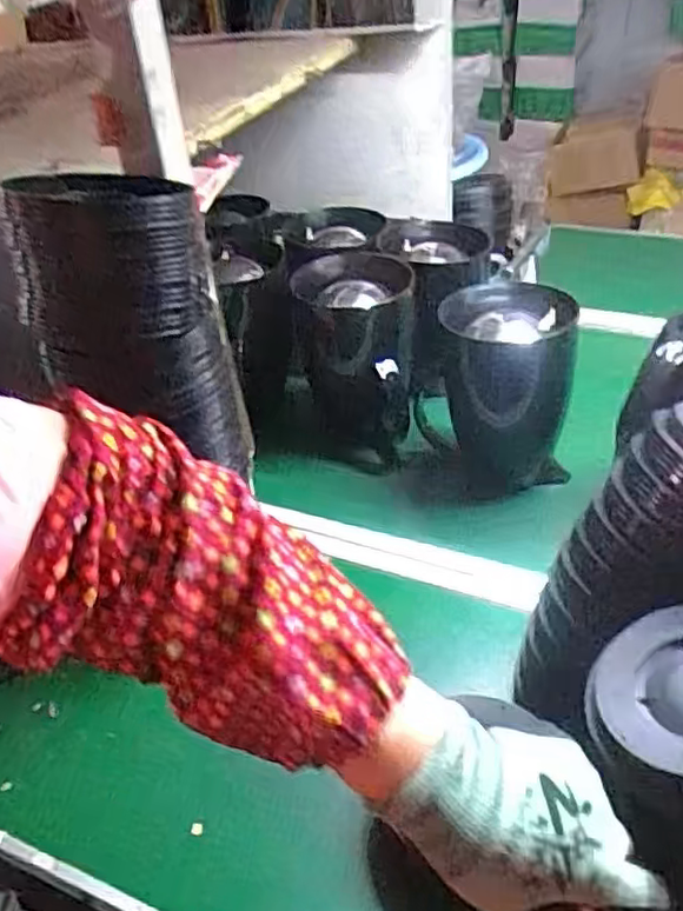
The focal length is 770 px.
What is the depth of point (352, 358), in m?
0.769
